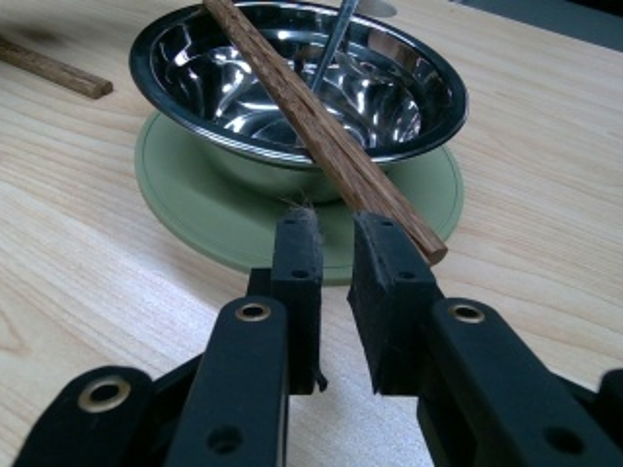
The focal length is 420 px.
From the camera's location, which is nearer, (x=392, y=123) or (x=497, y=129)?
(x=392, y=123)

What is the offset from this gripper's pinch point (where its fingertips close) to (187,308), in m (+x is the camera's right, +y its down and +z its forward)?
(-0.049, 0.020, 0.035)

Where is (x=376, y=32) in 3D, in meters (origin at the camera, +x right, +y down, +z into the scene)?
(0.033, -0.103, 0.216)

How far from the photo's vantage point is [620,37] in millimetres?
1431

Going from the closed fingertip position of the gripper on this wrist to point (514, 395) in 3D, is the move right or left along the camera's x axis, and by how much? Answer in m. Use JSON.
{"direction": "right", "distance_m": 0.020}

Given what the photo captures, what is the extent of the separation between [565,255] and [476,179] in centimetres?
5.7

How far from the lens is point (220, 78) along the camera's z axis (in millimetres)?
198

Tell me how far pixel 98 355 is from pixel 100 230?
0.054 meters

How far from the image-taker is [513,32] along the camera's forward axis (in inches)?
15.57

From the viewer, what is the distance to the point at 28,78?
0.228m

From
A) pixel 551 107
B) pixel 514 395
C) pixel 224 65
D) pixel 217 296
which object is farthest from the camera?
pixel 551 107

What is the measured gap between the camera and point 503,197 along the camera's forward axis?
0.722 feet

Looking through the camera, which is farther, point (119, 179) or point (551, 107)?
point (551, 107)

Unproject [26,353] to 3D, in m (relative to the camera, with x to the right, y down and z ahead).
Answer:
(-0.089, 0.037, 0.128)

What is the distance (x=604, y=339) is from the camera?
0.167m

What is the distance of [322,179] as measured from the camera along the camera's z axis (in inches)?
6.23

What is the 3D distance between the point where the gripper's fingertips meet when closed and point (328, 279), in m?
0.050

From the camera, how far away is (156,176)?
0.185 meters

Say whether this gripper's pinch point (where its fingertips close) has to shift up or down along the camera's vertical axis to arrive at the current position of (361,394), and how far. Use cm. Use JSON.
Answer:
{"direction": "down", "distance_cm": 4.5}

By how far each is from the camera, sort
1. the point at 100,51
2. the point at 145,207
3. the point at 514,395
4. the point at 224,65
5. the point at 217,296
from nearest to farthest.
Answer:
1. the point at 514,395
2. the point at 217,296
3. the point at 145,207
4. the point at 224,65
5. the point at 100,51

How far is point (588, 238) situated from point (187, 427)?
220mm

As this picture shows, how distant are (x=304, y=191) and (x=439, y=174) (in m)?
0.084

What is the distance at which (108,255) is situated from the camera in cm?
15.7

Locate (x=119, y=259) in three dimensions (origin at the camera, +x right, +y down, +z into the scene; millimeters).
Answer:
(-72, 10, 157)

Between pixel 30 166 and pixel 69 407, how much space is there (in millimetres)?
168

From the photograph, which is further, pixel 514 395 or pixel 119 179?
pixel 119 179

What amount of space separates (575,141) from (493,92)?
64 mm
